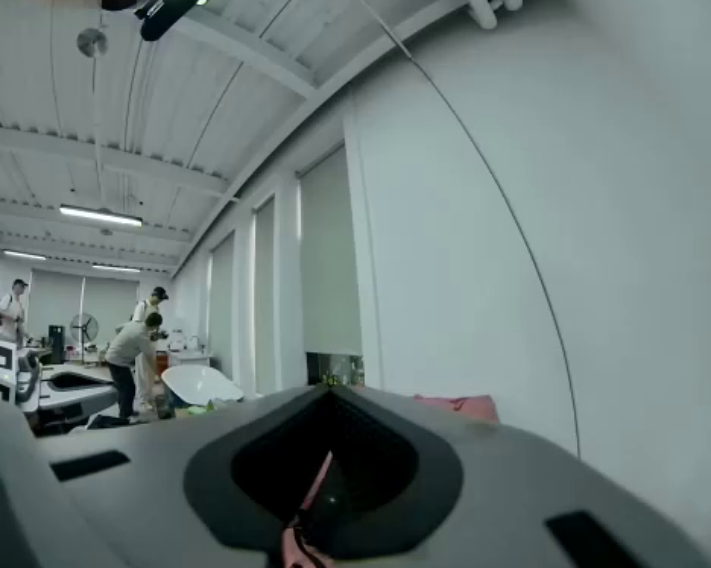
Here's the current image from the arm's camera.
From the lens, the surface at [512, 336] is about 73 centimeters away.
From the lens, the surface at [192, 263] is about 434 centimeters away.
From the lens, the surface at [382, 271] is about 114 centimeters away.
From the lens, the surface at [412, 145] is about 106 centimeters away.
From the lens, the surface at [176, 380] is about 208 centimeters away.
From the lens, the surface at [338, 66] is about 118 centimeters away.
